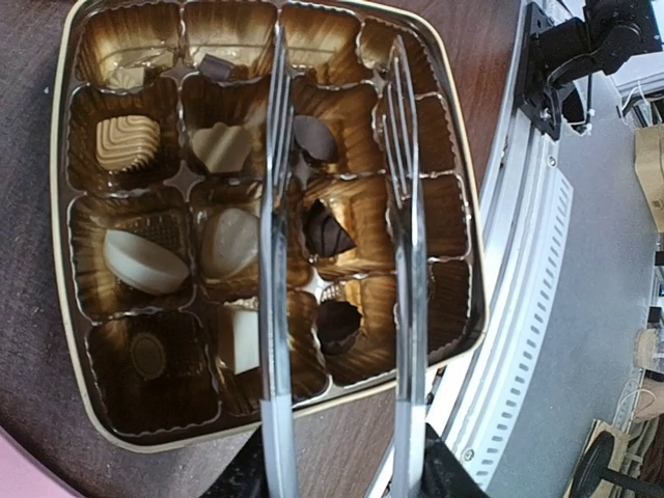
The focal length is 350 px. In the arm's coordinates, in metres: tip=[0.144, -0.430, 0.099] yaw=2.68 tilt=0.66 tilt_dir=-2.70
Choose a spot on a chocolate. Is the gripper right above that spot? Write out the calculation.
Chocolate: at (326, 238)
Going straight down, the gripper lands at: (305, 405)
Offset right in the image ~ 0.018 m
Offset up in the image ~ 0.067 m
Image right, in the arm's axes = (cos(yaw), sin(yaw)) = (cos(2.68), sin(2.68)) = (-0.895, 0.445)
Image up, in the arm's axes = (-sin(yaw), cos(yaw)) = (-0.445, -0.895)
Move = offset right * image right + offset up * image up = 0.018 * (-0.895, 0.445) + 0.067 * (-0.445, -0.895) = (-0.046, -0.052) m
New position = tip + move = (0.144, -0.430) + (-0.046, -0.052) = (0.098, -0.482) m
Distance to move = sqrt((-0.046)**2 + (-0.052)**2) = 0.069 m
Lined up (within 0.02 m)? 0.069 >= 0.02, so no
